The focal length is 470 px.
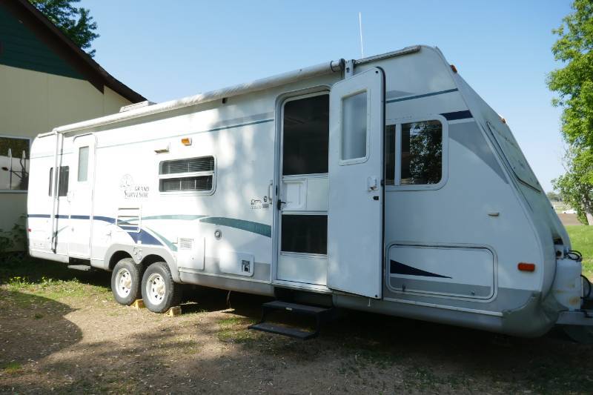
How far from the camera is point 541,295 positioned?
12.2ft

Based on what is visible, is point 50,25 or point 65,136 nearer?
point 65,136

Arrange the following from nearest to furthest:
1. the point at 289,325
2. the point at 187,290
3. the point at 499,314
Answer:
the point at 499,314
the point at 289,325
the point at 187,290

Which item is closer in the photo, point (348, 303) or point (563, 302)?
point (563, 302)

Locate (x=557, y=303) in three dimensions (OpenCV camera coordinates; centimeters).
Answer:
(218, 89, 393)

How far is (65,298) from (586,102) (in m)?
15.8

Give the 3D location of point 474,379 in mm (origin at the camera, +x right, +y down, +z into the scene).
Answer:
(1592, 1628, 4219)

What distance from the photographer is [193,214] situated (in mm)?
6090

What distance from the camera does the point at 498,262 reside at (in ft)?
12.7

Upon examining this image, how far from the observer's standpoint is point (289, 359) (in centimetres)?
469

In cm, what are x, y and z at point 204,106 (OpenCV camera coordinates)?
(-120, -119, 615)

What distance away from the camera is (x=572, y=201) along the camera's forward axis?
4841 centimetres

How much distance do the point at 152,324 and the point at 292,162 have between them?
277 centimetres

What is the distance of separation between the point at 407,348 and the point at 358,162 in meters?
2.12

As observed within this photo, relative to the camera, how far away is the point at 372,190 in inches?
169

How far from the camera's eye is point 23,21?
11.3m

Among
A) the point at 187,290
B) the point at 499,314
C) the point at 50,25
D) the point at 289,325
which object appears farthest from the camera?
the point at 50,25

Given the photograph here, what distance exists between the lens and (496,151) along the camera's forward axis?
4031 millimetres

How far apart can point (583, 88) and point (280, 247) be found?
47.0 ft

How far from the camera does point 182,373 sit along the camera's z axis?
4.37 m

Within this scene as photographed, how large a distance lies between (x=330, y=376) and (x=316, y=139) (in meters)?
2.47

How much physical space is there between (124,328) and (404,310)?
139 inches
